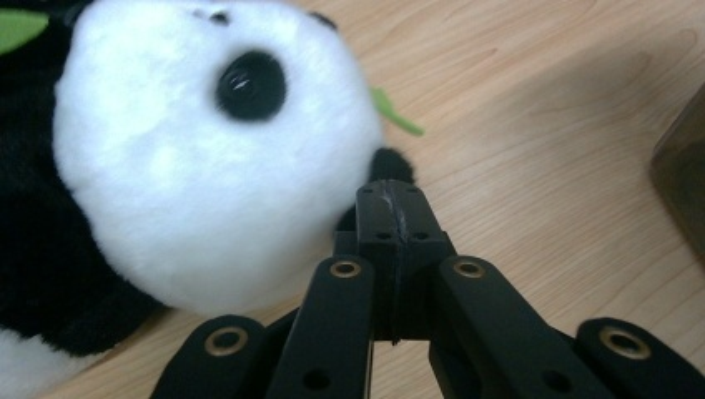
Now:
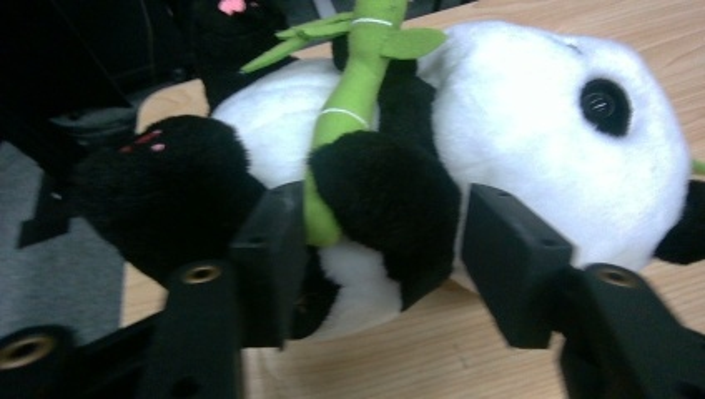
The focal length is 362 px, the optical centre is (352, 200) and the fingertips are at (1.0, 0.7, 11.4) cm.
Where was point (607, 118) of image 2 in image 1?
[252, 99]
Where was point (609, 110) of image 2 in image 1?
[253, 88]
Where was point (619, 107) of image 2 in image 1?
[269, 82]
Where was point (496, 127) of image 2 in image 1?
[92, 134]
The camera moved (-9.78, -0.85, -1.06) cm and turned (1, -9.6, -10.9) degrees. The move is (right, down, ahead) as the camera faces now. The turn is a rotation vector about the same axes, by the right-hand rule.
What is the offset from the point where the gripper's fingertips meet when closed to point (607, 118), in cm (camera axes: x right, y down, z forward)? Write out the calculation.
In image 1: (252, 99)
Lens distortion: small
Without the rotation = (252, 99) rotated by (-1, 9.6, 10.9) degrees = (334, 97)
Parallax in x = 334 - 607 = -273 px
Pixels from centre = 334 - 352 = -18 px
Depth = (focal length · move right - pixels from centre · move ahead) / parallax = (362 · (-9.78) - (-18) · (-1.06)) / (-273) = (-3540.36 - 19.08) / (-273) = -3559.44 / (-273) = 13.0 cm
Right of the camera = (x - centre x) · depth / focal length = (607 - 352) · 13.0 / 362 = 9.2 cm
Down from the camera = (y - centre y) · depth / focal length = (118 - 200) · 13.0 / 362 = -2.9 cm
Offset = (right, down, depth) - fingertips = (9.2, -2.9, 13.0) - (1.0, 0.7, 11.4) = (8.2, -3.6, 1.6) cm
Between the fingers? no
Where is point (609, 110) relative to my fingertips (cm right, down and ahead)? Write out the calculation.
In image 1: (253, 88)
Lens distortion: small
Without the rotation = (253, 88) rotated by (-1, 9.6, 10.9) degrees = (337, 87)
Parallax in x = 337 - 609 = -272 px
Pixels from centre = 337 - 352 = -15 px
Depth = (focal length · move right - pixels from centre · move ahead) / parallax = (362 · (-9.78) - (-15) · (-1.06)) / (-272) = (-3540.36 - 15.9) / (-272) = -3556.26 / (-272) = 13.1 cm
Right of the camera = (x - centre x) · depth / focal length = (609 - 352) · 13.1 / 362 = 9.3 cm
Down from the camera = (y - centre y) · depth / focal length = (110 - 200) · 13.1 / 362 = -3.3 cm
Offset = (right, down, depth) - fingertips = (9.3, -3.3, 13.1) - (1.0, 0.7, 11.4) = (8.3, -4.0, 1.7) cm
Between the fingers? no
